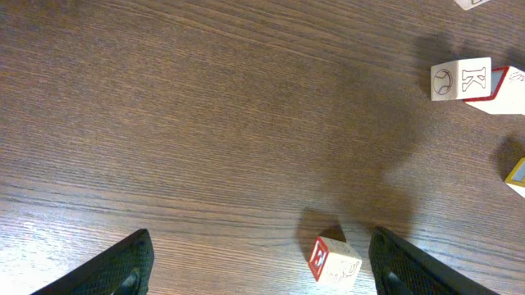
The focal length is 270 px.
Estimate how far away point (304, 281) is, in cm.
24.6
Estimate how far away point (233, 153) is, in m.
0.225
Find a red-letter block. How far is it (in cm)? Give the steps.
Position in the image: (336, 261)
Edges: (310, 255), (358, 271)
Size in pixels = sqrt((358 - 310)**2 + (271 - 255)**2) = 51 px
Physical size ~ 4.0 cm
Depth = focal length * physical size / size in pixels = 270 * 4.0 / 51 = 21.2 cm
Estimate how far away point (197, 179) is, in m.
0.224
